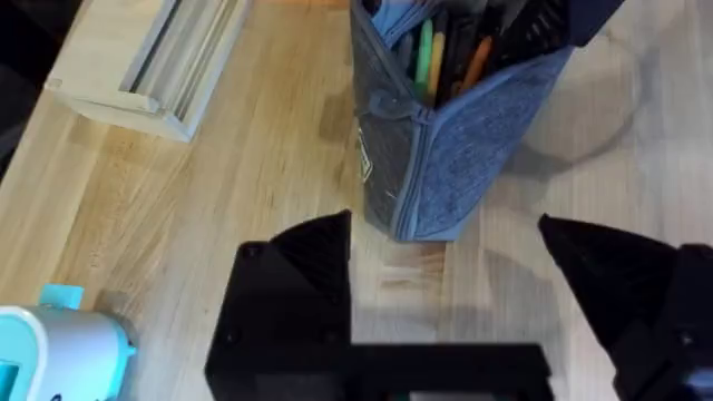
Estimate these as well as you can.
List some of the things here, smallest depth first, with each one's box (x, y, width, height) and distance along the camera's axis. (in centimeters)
- white and turquoise container: [0, 284, 136, 117], 23.7 cm
- orange pen: [459, 36, 35, 59], 32.5 cm
- green pen: [414, 19, 19, 81], 32.5 cm
- yellow pen: [426, 10, 22, 96], 33.4 cm
- wooden box: [46, 0, 204, 141], 34.8 cm

